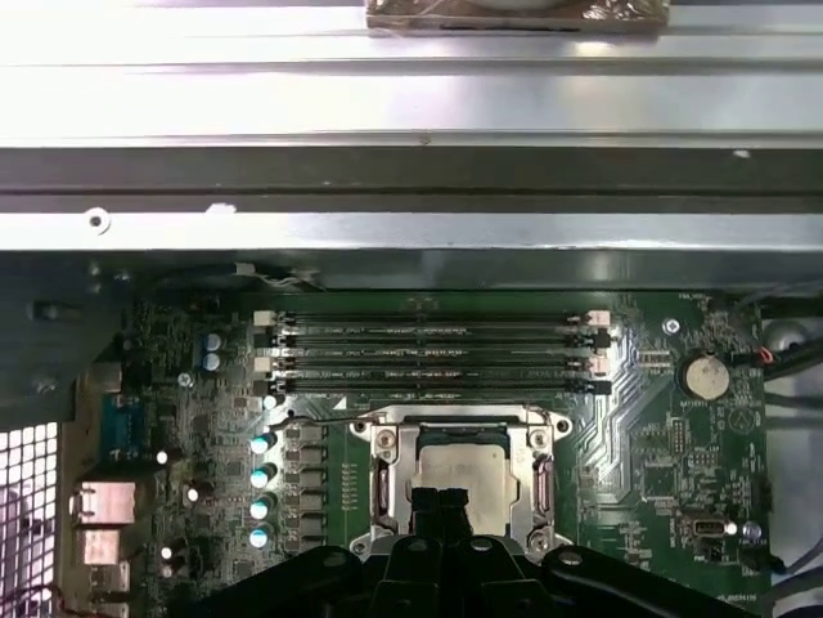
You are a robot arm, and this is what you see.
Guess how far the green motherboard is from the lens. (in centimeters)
About 23.6 centimeters
